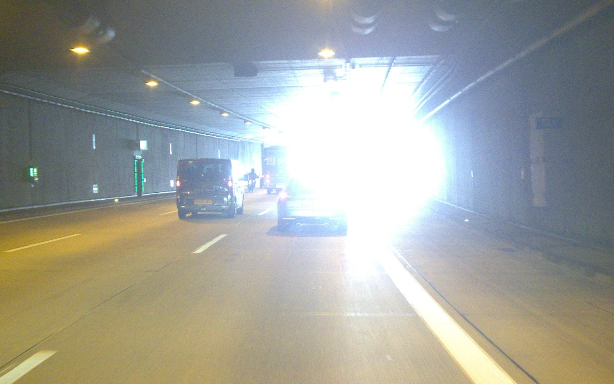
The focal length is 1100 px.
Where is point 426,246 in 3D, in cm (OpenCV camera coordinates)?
(250, 119, 2258)

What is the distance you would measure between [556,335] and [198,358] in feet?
11.5

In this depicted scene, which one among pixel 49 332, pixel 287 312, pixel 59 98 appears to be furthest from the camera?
pixel 59 98

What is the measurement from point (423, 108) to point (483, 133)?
22.7 metres

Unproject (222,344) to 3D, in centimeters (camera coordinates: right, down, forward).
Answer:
(-72, 136, 957)

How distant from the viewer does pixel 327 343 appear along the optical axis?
9706 millimetres

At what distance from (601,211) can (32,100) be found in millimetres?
26170

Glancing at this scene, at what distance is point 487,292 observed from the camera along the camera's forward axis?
14110mm

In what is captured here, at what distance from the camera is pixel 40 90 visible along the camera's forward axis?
40603mm

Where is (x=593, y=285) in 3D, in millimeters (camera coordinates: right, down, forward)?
(3941, 1326, 14955)

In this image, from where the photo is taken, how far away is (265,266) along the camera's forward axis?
57.9ft

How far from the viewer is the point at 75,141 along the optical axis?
46.8m

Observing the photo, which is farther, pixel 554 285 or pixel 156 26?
pixel 156 26

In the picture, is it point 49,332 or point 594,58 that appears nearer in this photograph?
point 49,332

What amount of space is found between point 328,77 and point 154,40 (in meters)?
11.7

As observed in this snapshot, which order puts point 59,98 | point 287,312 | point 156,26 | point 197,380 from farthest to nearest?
point 59,98, point 156,26, point 287,312, point 197,380

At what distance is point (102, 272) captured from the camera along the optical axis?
53.8ft

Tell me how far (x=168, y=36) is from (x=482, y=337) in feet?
75.9

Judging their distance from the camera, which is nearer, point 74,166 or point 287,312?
point 287,312

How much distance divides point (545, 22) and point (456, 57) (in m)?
10.8

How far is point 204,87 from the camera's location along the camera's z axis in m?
45.5

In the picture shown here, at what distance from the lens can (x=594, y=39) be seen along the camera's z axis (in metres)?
19.9

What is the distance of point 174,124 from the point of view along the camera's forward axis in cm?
6964
